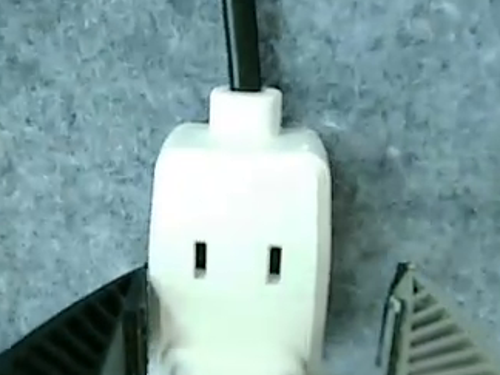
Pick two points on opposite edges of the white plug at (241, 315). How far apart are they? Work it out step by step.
Real span ≈ 2.9 cm
Edge pixels: (152, 312), (325, 318)
Span in the image = √((325 - 152)² + (318 - 312)²) = 173 px
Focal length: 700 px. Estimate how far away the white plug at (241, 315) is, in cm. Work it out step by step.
Distance = focal length · real span / span in the image = 700 · 2.9 / 173 = 11.7 cm
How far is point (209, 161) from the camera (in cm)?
11.1
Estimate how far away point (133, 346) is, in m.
0.114
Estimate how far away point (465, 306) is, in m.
0.140
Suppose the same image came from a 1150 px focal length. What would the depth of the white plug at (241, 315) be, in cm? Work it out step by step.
Distance = focal length · real span / span in the image = 1150 · 2.9 / 173 = 19.3 cm
